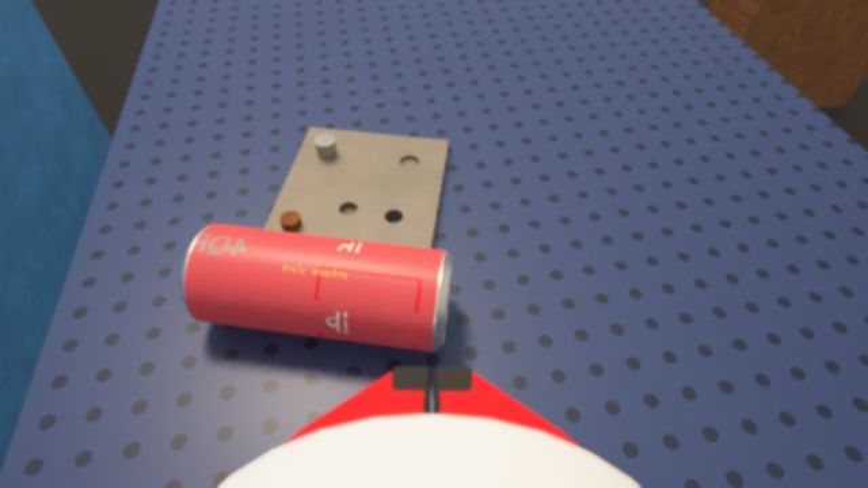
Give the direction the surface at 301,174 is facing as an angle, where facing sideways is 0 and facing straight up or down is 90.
About 90 deg

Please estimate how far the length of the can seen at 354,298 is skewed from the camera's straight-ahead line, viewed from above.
About 84 deg

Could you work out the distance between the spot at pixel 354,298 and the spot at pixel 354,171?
About 14 centimetres

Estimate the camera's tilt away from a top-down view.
About 40 deg

